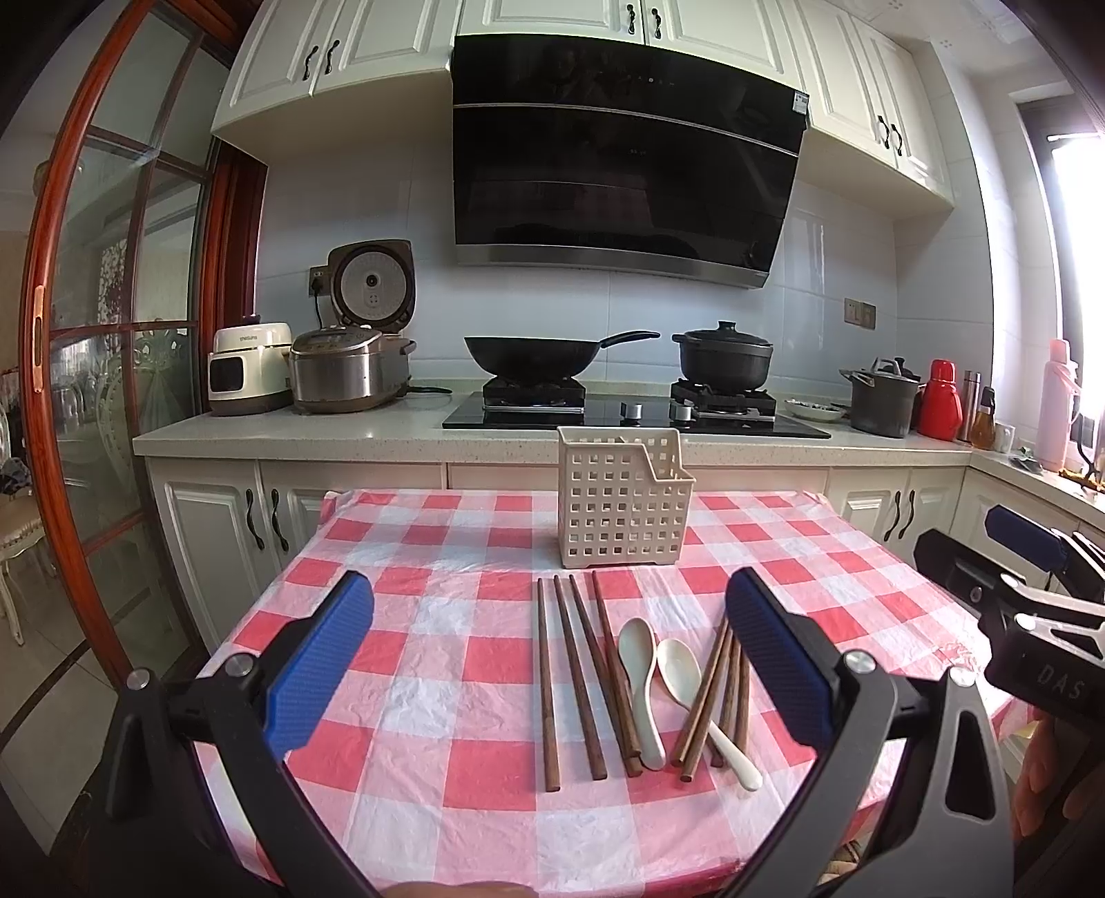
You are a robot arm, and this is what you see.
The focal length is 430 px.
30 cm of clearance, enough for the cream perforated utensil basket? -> Yes.
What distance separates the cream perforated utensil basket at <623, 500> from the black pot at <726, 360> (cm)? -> It's about 58.6 cm.
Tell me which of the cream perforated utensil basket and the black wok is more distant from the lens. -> My answer is the black wok.
